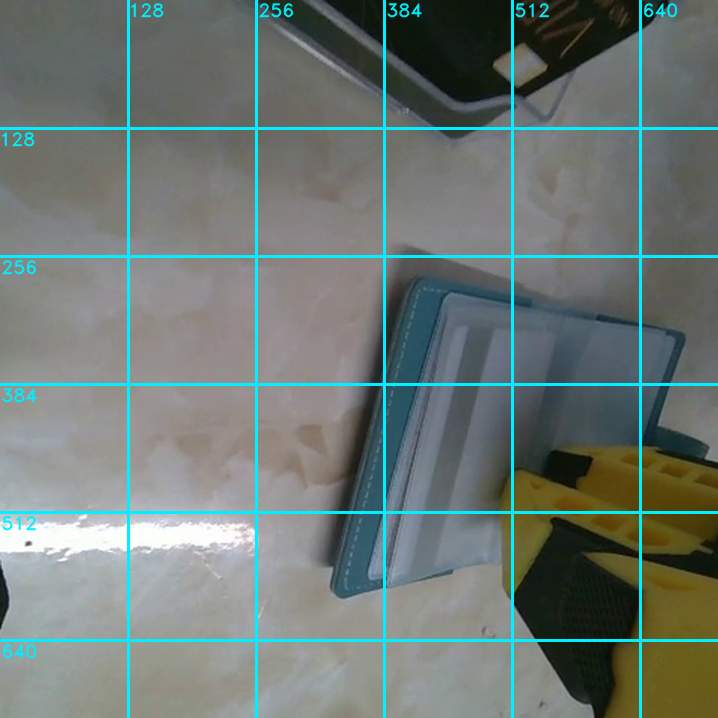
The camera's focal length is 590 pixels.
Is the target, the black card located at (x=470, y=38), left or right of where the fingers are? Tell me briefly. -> From what I can see, right.
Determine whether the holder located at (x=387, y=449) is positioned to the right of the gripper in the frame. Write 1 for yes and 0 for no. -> 1
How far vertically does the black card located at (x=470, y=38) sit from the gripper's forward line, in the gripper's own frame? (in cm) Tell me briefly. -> Move 8.0 cm up.
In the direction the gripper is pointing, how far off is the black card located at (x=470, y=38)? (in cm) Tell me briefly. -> 8.5 cm forward.
